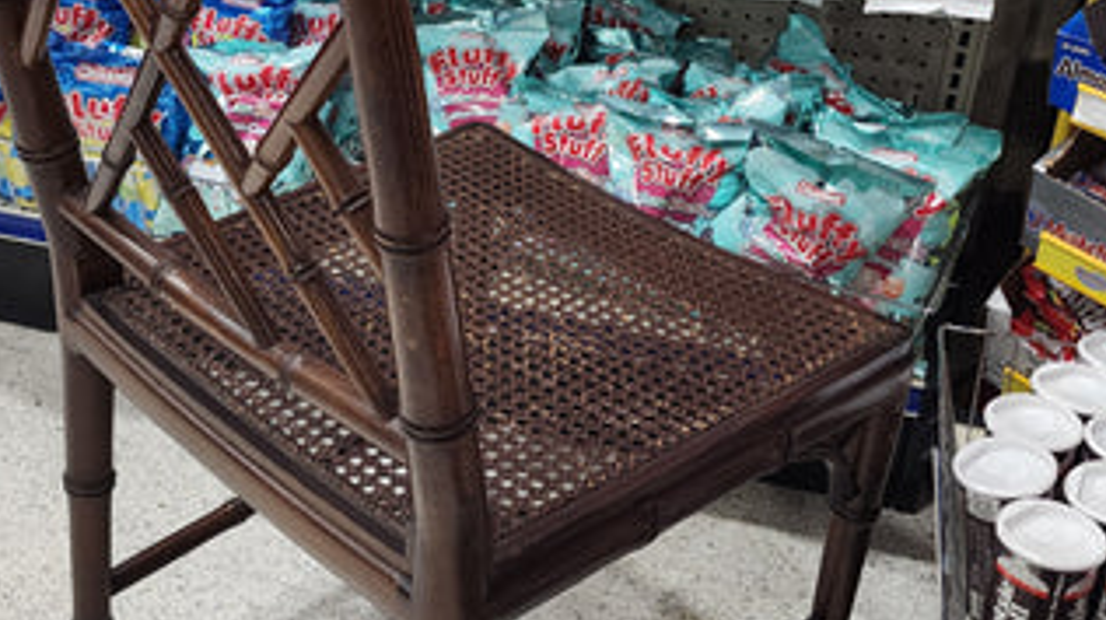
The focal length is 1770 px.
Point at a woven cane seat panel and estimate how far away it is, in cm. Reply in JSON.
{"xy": [544, 338], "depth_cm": 129.0}
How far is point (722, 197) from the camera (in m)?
1.840
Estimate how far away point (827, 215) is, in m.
1.767
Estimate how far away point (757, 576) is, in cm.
178.1
